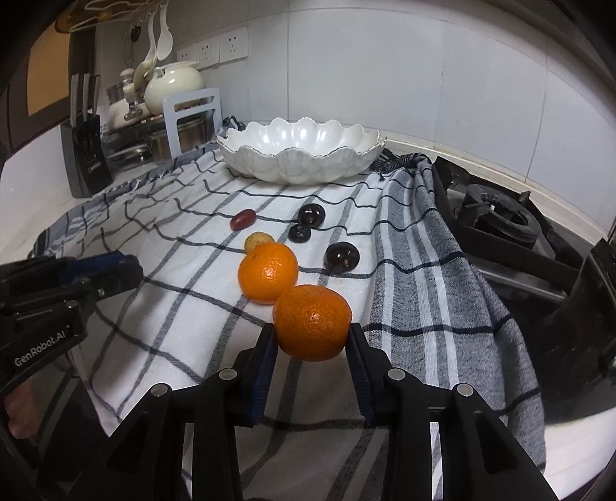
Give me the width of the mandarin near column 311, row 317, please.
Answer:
36 millimetres
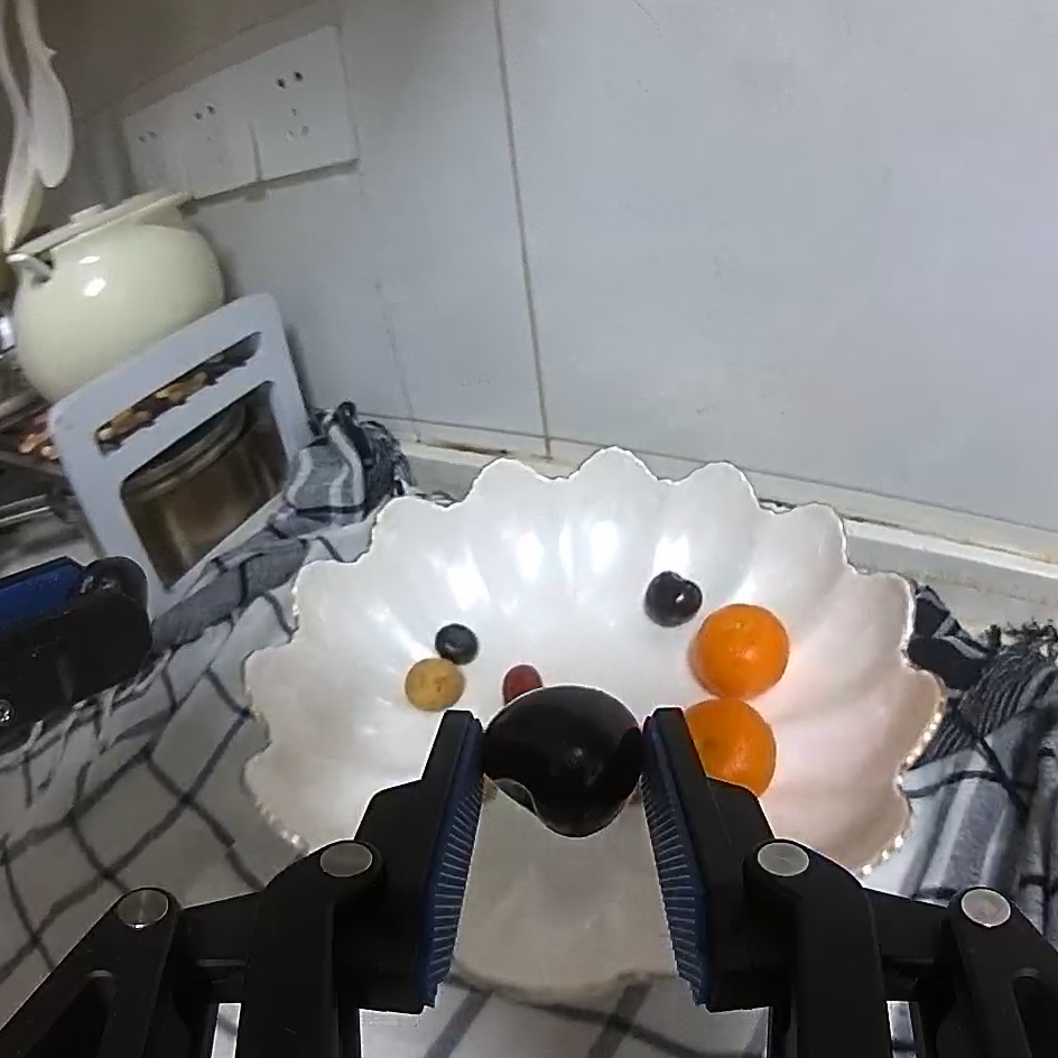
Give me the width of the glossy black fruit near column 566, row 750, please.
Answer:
27 millimetres
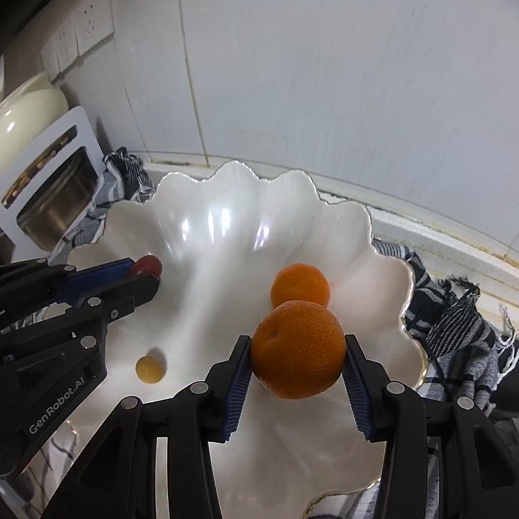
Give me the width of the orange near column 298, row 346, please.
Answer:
40 millimetres
